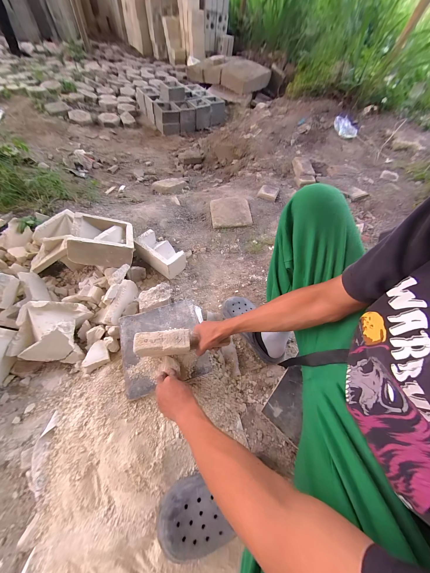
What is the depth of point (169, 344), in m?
0.460
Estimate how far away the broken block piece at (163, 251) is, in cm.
78.5
